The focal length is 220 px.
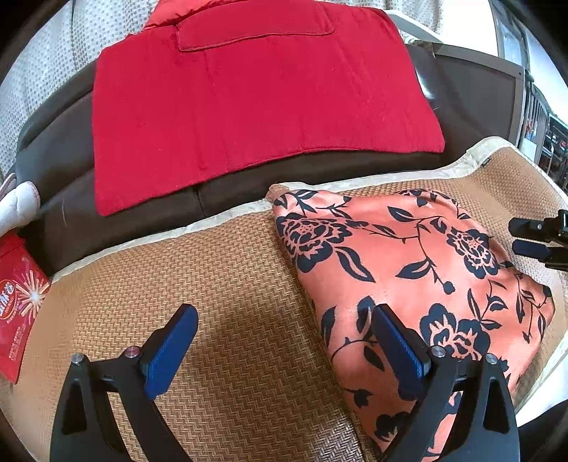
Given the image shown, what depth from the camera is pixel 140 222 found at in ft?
1.373

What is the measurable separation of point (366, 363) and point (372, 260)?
77 mm

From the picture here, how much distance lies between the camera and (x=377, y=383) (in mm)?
103

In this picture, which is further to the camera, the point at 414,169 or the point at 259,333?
the point at 414,169

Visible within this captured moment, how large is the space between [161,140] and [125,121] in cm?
14.1

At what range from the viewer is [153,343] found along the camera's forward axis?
0.072 meters

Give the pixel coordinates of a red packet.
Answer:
(17,305)

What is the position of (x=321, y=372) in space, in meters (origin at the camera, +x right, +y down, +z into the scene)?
(0.037, 0.123, 0.181)

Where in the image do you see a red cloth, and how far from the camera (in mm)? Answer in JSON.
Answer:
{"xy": [248, 103], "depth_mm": 384}

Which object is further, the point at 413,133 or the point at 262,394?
the point at 413,133

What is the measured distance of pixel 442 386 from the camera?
0.045 metres

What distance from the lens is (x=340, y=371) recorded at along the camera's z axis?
125mm

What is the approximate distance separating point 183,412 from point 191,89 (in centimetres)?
56.6

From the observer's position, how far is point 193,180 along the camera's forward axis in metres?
0.408

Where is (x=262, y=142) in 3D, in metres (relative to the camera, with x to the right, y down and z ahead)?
(-0.042, -0.204, 0.405)

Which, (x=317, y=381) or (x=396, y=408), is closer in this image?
(x=396, y=408)

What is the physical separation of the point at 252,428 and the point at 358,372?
12.0 centimetres

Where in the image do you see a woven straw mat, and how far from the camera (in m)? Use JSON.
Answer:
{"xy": [220, 284], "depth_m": 0.274}

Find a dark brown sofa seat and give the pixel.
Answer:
(479,89)

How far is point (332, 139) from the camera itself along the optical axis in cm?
41.5

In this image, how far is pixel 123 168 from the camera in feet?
1.262
